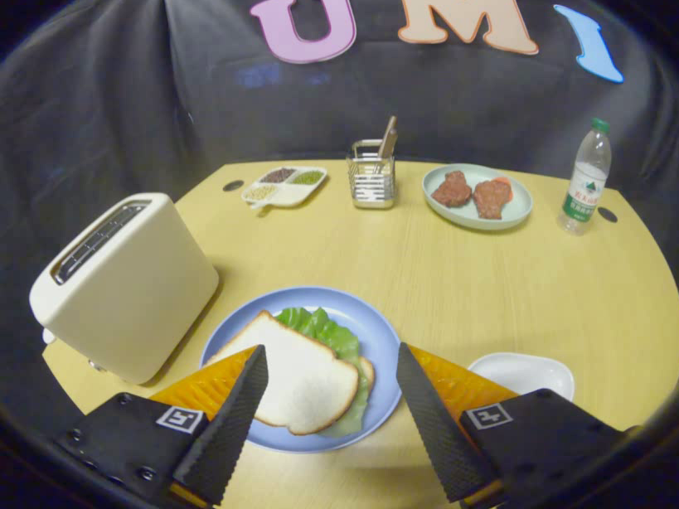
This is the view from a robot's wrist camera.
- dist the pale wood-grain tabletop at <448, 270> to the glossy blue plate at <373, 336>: 0.154 m
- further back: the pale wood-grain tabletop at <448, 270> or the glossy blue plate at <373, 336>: the pale wood-grain tabletop
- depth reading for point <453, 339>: 0.271 m
